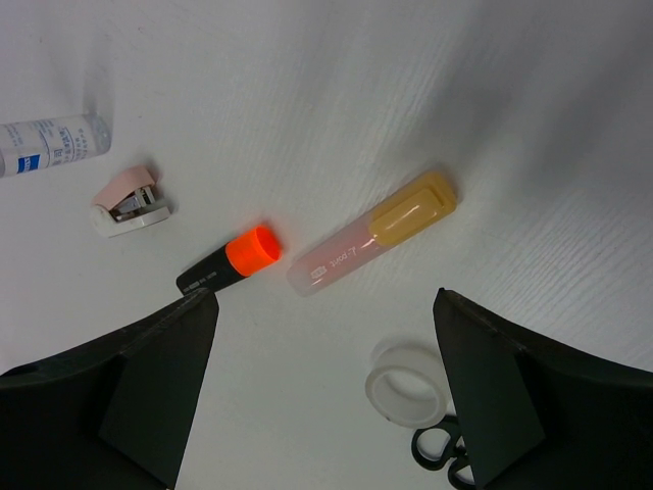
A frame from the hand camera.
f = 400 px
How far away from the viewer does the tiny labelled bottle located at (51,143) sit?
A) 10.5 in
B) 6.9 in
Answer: A
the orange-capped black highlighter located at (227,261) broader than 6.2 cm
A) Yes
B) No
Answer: B
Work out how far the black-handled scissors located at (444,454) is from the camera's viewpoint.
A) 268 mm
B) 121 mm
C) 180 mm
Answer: A
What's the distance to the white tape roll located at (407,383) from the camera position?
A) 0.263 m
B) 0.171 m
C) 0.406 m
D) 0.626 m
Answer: A
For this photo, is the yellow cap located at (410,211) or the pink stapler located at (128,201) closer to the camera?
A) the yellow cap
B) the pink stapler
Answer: A
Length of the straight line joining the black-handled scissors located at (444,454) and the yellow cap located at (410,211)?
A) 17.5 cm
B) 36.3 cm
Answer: A
